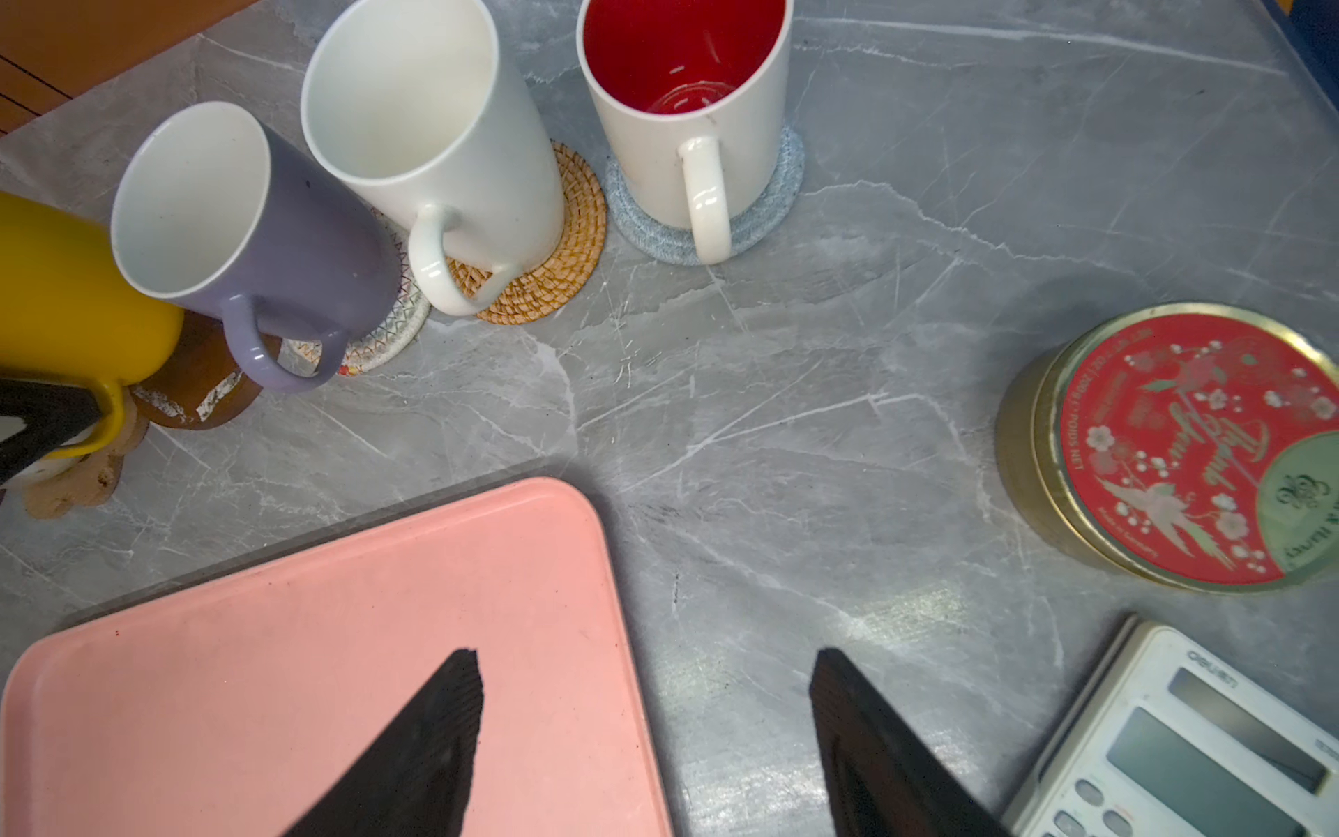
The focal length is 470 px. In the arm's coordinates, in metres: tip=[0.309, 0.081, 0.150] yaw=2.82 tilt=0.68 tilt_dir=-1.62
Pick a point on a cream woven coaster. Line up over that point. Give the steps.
Cream woven coaster: at (384, 333)
Spot straight below the gripper: (709, 571)
Error right in the image ≈ -0.188 m
Error up in the image ≈ 0.122 m
Image right, in the arm's axes = (cos(yaw), sin(yaw)) = (cos(2.82), sin(2.82)) = (-0.949, 0.316)
Image up, in the arm's axes = (-sin(yaw), cos(yaw)) = (-0.316, -0.949)
Move = error right × image right + error up × image up = -0.188 × (-0.949, 0.316) + 0.122 × (-0.316, -0.949) = (0.140, -0.175) m
Goal = tip + move = (0.309, 0.081) + (0.140, -0.175) = (0.449, -0.094) m
Distance to move = √(0.140² + (-0.175)²) = 0.224 m
Lined up before moving (within 0.02 m)? 0.224 ≥ 0.02, so no
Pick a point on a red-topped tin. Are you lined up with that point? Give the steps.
Red-topped tin: at (1188, 448)
Spot straight below the gripper: (709, 571)
Error right in the image ≈ 0.175 m
Error up in the image ≈ 0.048 m
Image right, in the arm's axes = (cos(yaw), sin(yaw)) = (cos(2.82), sin(2.82)) = (-0.949, 0.316)
Image up, in the arm's axes = (-sin(yaw), cos(yaw)) = (-0.316, -0.949)
Move = error right × image right + error up × image up = 0.175 × (-0.949, 0.316) + 0.048 × (-0.316, -0.949) = (-0.181, 0.010) m
Goal = tip + move = (0.309, 0.081) + (-0.181, 0.010) = (0.128, 0.091) m
Distance to move = √((-0.181)² + 0.010²) = 0.181 m
Lined up (within 0.02 m)? 0.181 ≥ 0.02, so no
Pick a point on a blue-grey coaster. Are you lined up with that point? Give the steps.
Blue-grey coaster: at (783, 196)
Spot straight below the gripper: (709, 571)
Error right in the image ≈ 0.043 m
Error up in the image ≈ 0.175 m
Image right, in the arm's axes = (cos(yaw), sin(yaw)) = (cos(2.82), sin(2.82)) = (-0.949, 0.316)
Image up, in the arm's axes = (-sin(yaw), cos(yaw)) = (-0.316, -0.949)
Move = error right × image right + error up × image up = 0.043 × (-0.949, 0.316) + 0.175 × (-0.316, -0.949) = (-0.096, -0.152) m
Goal = tip + move = (0.309, 0.081) + (-0.096, -0.152) = (0.213, -0.071) m
Distance to move = √((-0.096)² + (-0.152)²) = 0.180 m
Lined up (within 0.02 m)? 0.180 ≥ 0.02, so no
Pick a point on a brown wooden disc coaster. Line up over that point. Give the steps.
Brown wooden disc coaster: at (203, 391)
Spot straight below the gripper: (709, 571)
Error right in the image ≈ -0.307 m
Error up in the image ≈ 0.094 m
Image right, in the arm's axes = (cos(yaw), sin(yaw)) = (cos(2.82), sin(2.82)) = (-0.949, 0.316)
Image up, in the arm's axes = (-sin(yaw), cos(yaw)) = (-0.316, -0.949)
Move = error right × image right + error up × image up = -0.307 × (-0.949, 0.316) + 0.094 × (-0.316, -0.949) = (0.262, -0.186) m
Goal = tip + move = (0.309, 0.081) + (0.262, -0.186) = (0.571, -0.105) m
Distance to move = √(0.262² + (-0.186)²) = 0.321 m
Lined up before moving (within 0.02 m)? 0.321 ≥ 0.02, so no
